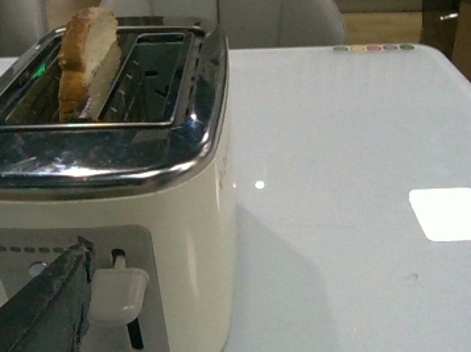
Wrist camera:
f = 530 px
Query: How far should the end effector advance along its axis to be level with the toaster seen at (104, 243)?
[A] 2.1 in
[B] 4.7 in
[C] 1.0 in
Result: [B] 4.7 in
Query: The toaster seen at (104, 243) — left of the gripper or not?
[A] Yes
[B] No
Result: [A] Yes
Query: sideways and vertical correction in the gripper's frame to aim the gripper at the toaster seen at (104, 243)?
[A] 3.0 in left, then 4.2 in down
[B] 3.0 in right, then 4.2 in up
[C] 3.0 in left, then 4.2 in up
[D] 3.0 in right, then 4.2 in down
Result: [A] 3.0 in left, then 4.2 in down
